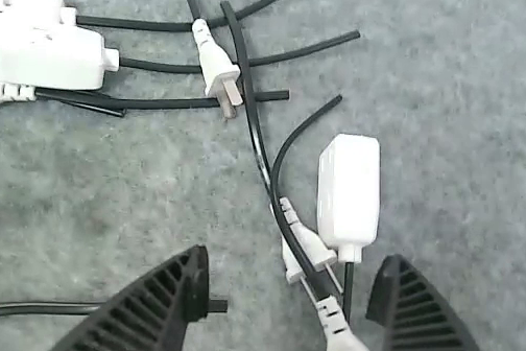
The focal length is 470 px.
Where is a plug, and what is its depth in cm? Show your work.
Position in the image: (220, 69)
Edge pixels: (201, 71), (235, 63)
Size in the image = √((235 − 201)² + (71 − 63)²) = 35 px
Real size ≈ 1.8 cm
Depth = focal length × real size / size in the image = 470 × 1.8 / 35 = 24.2 cm
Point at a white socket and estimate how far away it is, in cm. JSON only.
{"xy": [349, 189], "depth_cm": 19.8}
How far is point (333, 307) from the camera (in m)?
0.192
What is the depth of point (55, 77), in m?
0.221
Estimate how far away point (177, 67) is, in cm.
24.6
